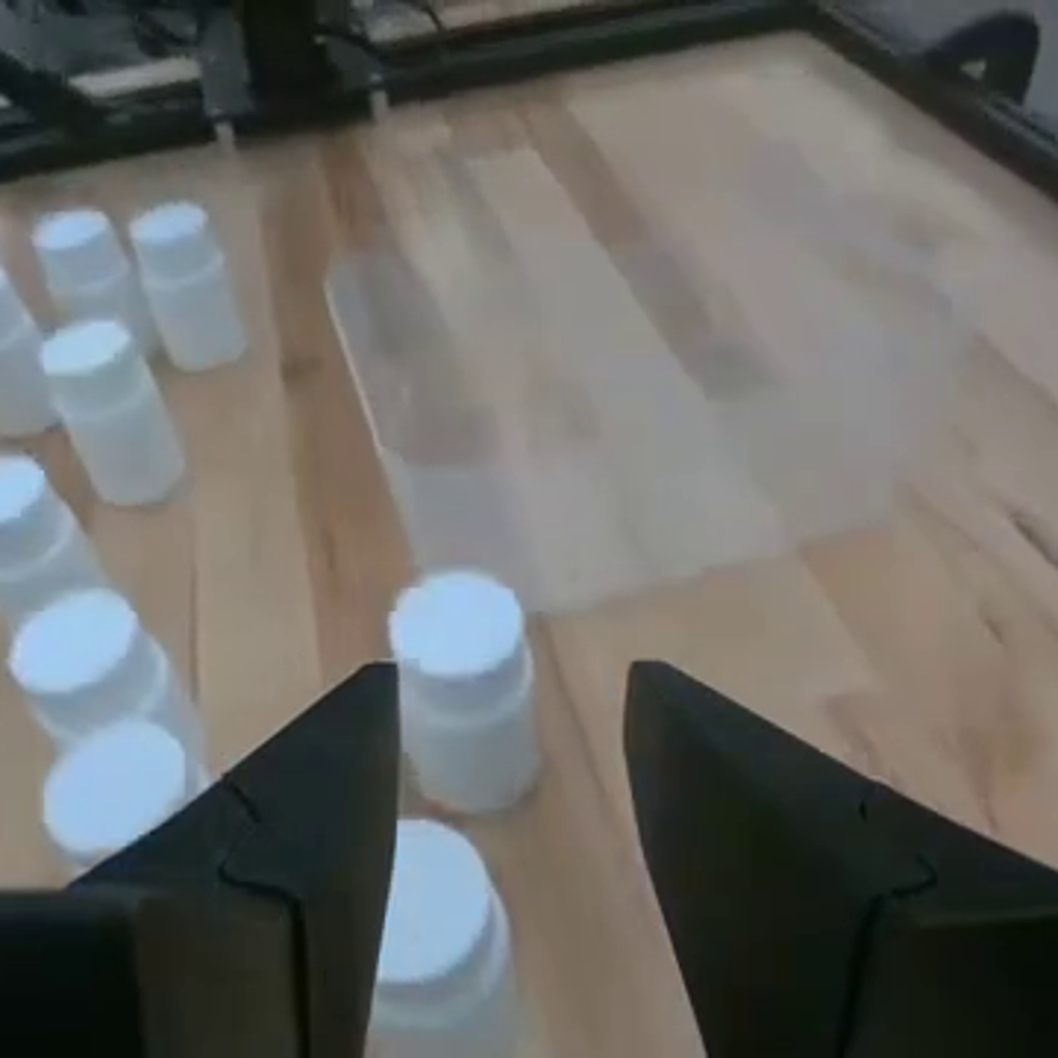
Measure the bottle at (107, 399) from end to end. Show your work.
Physical size: about 7.6 cm
Endpoints: (73, 324), (154, 500)
Apparent size = sqrt((154 - 73)^2 + (500 - 324)^2) = 194 px
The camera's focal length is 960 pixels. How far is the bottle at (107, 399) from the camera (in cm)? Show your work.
Depth = focal length * physical size / apparent size = 960 * 7.6 / 194 = 37.6 cm
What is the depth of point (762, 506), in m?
0.360
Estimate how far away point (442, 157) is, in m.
0.600
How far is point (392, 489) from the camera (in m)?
0.392
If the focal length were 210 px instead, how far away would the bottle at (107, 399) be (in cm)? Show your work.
Depth = focal length * physical size / apparent size = 210 * 7.6 / 194 = 8.2 cm
